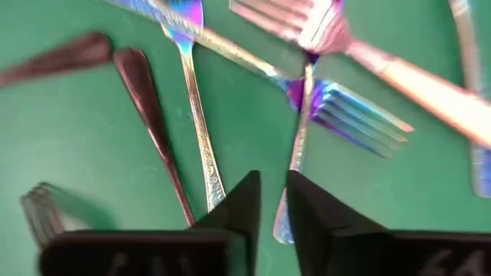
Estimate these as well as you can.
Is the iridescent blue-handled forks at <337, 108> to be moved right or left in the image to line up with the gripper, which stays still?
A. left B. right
A.
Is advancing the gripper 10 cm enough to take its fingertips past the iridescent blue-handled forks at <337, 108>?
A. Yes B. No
A.
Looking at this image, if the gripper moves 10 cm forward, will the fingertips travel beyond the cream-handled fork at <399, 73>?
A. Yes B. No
A.
